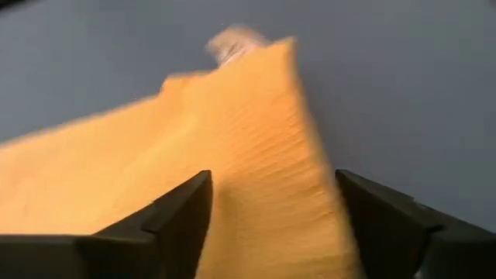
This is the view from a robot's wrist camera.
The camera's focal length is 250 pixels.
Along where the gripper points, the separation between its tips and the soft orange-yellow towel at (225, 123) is 4.6 cm.
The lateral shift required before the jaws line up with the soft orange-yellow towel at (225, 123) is 2.5 cm to the left.
